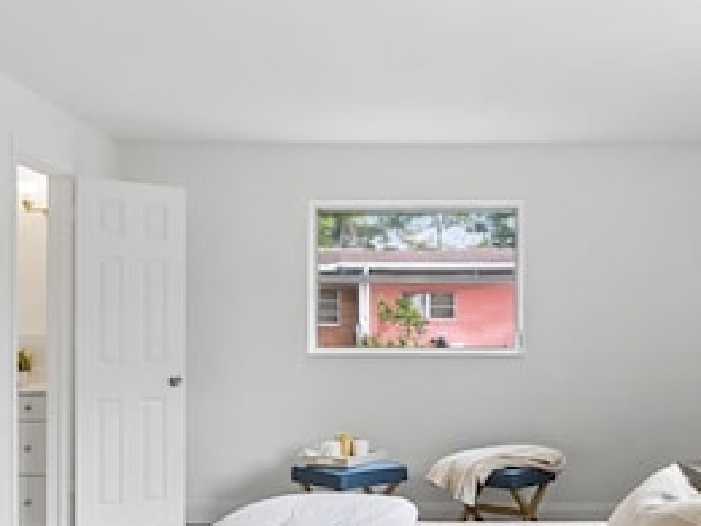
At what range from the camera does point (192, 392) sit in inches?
213

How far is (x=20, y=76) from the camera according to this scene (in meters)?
4.31

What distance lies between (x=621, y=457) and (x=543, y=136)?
2.10m

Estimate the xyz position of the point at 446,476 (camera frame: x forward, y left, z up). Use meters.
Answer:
(4.66, -0.56, -1.25)

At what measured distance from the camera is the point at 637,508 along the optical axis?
214cm

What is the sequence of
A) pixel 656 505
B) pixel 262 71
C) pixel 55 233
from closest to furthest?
pixel 656 505
pixel 262 71
pixel 55 233

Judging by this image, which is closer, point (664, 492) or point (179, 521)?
point (664, 492)

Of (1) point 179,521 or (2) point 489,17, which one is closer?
(2) point 489,17

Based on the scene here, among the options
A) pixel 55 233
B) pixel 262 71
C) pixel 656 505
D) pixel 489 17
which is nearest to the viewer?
pixel 656 505

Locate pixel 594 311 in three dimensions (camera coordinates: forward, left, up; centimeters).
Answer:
(524, -160, -32)

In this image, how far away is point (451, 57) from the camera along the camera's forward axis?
12.5 feet

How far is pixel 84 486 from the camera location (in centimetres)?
468

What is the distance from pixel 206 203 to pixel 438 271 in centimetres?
157

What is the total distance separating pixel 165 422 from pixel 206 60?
2.18m

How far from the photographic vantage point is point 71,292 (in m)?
4.83

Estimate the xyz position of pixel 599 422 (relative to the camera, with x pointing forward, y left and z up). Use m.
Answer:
(5.13, -1.62, -1.04)

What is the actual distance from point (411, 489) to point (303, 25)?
302 centimetres

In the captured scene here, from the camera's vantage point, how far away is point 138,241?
5.04 m

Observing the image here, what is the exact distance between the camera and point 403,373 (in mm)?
5299

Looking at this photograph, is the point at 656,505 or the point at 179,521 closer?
the point at 656,505

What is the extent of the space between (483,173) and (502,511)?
216 cm

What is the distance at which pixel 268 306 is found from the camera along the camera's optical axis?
5.41 m

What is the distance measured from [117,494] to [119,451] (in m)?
0.25
